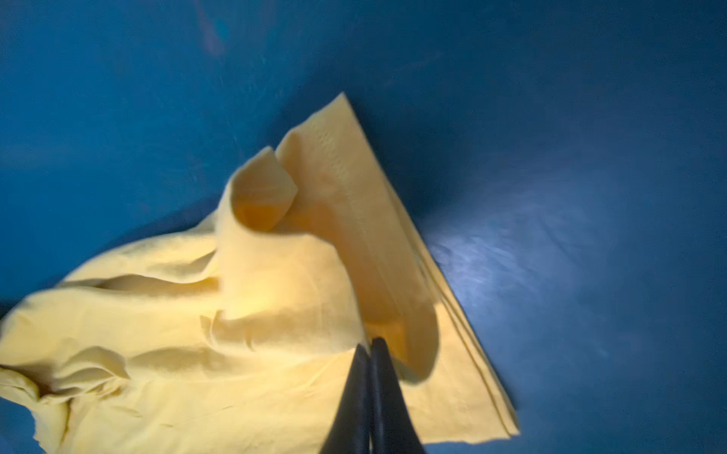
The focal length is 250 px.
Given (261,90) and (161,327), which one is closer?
(261,90)

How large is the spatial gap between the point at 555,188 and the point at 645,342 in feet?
0.269

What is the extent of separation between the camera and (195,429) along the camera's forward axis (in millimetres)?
245

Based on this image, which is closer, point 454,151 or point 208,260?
point 454,151

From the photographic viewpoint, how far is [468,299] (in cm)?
13.9

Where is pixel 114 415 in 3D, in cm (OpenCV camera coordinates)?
(-27.4, 20.9, 28.0)

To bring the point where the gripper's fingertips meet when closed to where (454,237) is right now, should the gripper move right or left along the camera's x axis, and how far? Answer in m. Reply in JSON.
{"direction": "right", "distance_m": 0.049}

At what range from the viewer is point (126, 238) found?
0.210 m

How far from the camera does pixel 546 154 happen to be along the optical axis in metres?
0.112

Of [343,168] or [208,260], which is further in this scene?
[208,260]

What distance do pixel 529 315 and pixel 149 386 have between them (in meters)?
0.333

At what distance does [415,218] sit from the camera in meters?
0.137

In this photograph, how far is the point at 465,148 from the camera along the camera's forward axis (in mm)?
121

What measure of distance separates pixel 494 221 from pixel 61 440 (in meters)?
0.566

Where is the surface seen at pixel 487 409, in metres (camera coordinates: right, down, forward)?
(0.073, 0.108, 0.150)

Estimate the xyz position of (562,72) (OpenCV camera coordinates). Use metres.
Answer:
(0.081, -0.054, 0.104)

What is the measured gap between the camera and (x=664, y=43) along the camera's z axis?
0.093 m

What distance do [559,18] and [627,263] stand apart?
0.336 ft

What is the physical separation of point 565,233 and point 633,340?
0.194 feet

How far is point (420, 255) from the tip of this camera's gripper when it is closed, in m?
0.062

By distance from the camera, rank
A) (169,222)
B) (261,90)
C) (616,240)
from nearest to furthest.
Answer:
(616,240) < (261,90) < (169,222)

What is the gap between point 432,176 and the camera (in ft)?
0.423

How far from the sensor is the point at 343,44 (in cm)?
12.5

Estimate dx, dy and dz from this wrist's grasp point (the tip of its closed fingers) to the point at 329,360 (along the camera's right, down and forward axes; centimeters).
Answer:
(-2.2, 4.3, 8.0)

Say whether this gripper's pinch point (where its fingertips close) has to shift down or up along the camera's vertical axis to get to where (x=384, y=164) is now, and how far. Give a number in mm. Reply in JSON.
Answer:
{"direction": "up", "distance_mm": 75}

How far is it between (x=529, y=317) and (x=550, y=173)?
0.229ft

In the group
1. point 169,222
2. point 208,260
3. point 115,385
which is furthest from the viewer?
point 115,385
